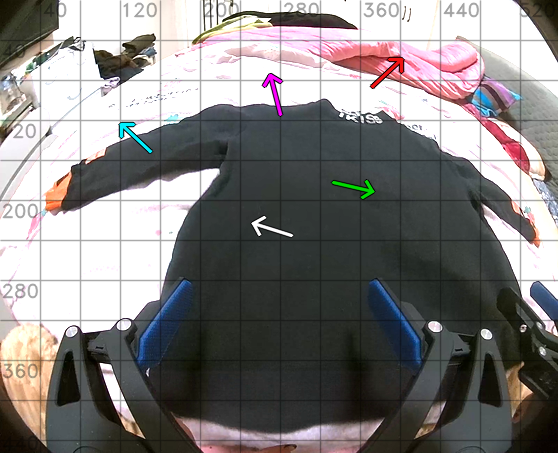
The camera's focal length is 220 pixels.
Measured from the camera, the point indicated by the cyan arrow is 31.3 centimetres away.
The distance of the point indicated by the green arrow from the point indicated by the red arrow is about 103.3 centimetres.
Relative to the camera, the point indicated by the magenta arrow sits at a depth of 47.3 centimetres.
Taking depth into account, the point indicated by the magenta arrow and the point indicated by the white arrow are 47.9 centimetres apart.
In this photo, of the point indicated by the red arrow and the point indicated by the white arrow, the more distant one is the point indicated by the red arrow.
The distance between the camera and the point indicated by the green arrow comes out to 24.0 centimetres.
